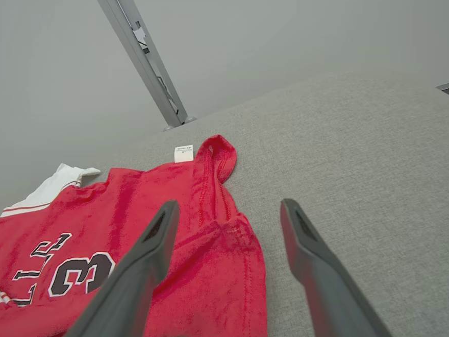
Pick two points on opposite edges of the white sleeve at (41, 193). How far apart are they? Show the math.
Real span ≈ 13.6 cm
Edges: (6, 216), (80, 168)
Span in the image = √((80 - 6)² + (216 - 168)²) = 88 px
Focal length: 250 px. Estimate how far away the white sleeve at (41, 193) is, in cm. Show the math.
Depth = focal length × real span / span in the image = 250 × 13.6 / 88 = 38.6 cm
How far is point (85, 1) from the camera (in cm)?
54.1
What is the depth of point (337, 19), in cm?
61.7
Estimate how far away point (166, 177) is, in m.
0.324
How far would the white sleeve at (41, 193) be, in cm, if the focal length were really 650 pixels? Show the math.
Depth = focal length × real span / span in the image = 650 × 13.6 / 88 = 100.5 cm
